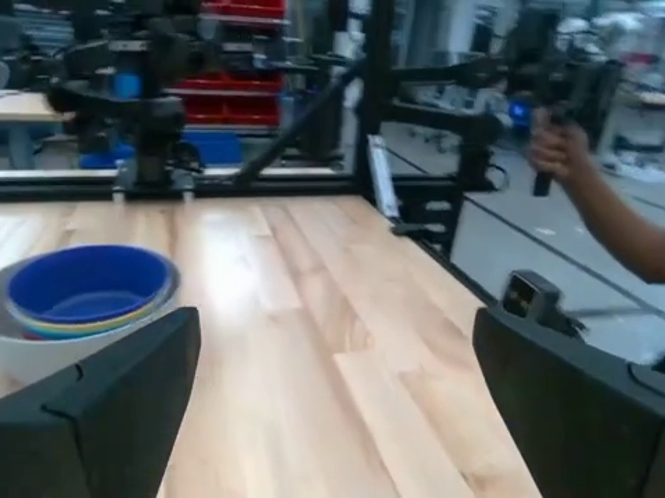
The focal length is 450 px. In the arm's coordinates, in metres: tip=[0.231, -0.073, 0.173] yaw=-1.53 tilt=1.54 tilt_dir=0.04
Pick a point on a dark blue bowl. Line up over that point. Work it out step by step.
Dark blue bowl: pixel (90, 282)
Where the gripper would land: below the picture
Gap right in the picture ≈ -0.196 m
Gap up in the picture ≈ 0.278 m
Picture right, in the arm's axes = (cos(yaw), sin(yaw)) = (cos(-1.53), sin(-1.53)) = (0.041, -0.999)
Picture up, in the arm's axes = (-sin(yaw), cos(yaw)) = (0.999, 0.041)
Move = gap right · picture right + gap up · picture up = -0.196 · (0.041, -0.999) + 0.278 · (0.999, 0.041) = (0.270, 0.207) m
Target = tip + move = (0.231, -0.073) + (0.270, 0.207) = (0.501, 0.134) m
Distance to move = √(0.270² + 0.207²) = 0.340 m
Lined up to begin with (within 0.02 m)? 0.340 ≥ 0.02, so no
